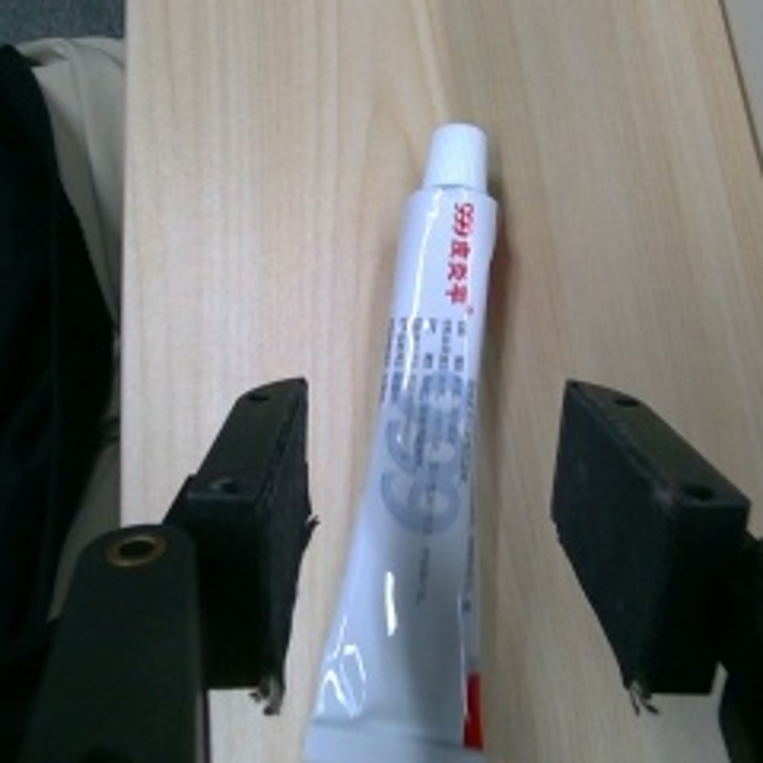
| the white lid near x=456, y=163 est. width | 1.2 centimeters. |
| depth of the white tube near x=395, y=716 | 13.5 centimeters. |
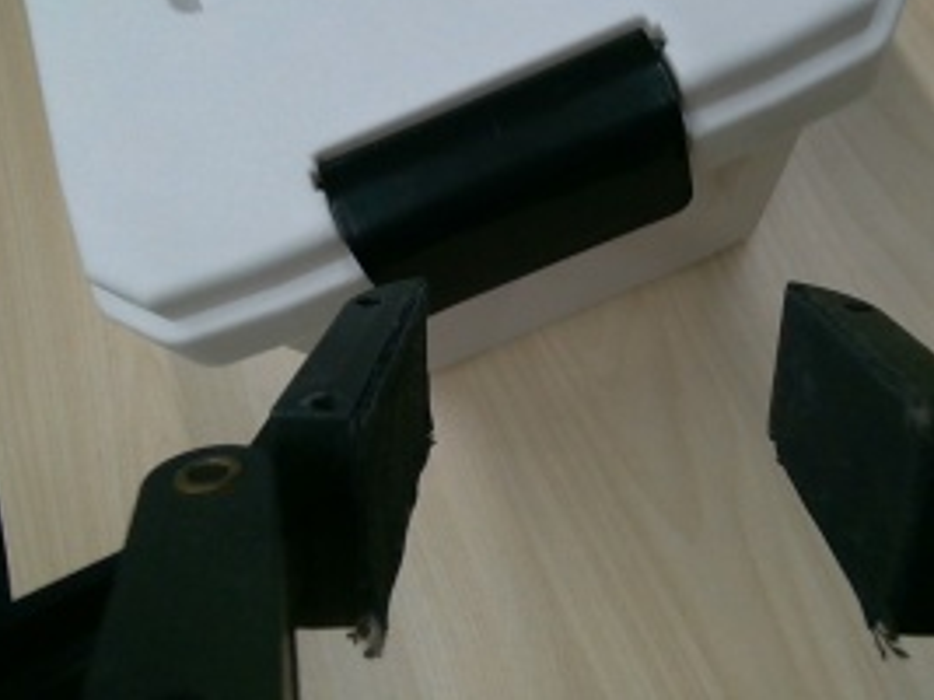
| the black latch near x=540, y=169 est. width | 3.6 centimeters. |
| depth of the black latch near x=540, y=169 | 14.3 centimeters. |
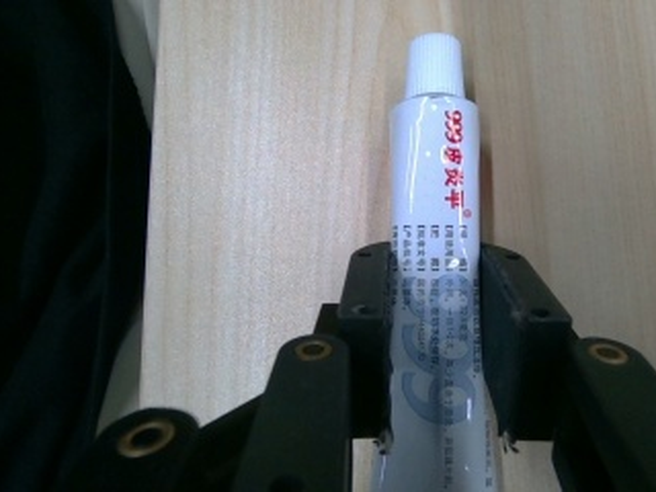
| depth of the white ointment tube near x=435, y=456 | 8.4 centimeters. |
